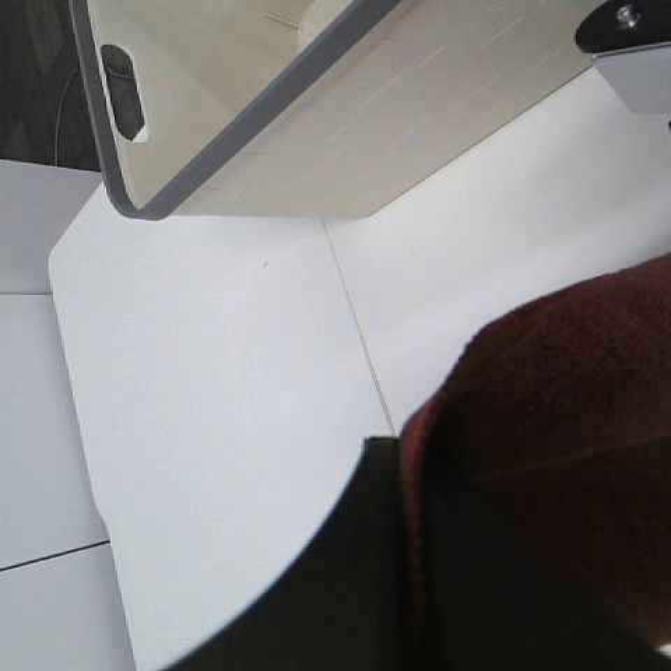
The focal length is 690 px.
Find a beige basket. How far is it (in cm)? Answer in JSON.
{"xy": [292, 108], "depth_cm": 38.1}
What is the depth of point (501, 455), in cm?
12.0
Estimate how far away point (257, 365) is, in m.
0.716
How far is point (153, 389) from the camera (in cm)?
86.1
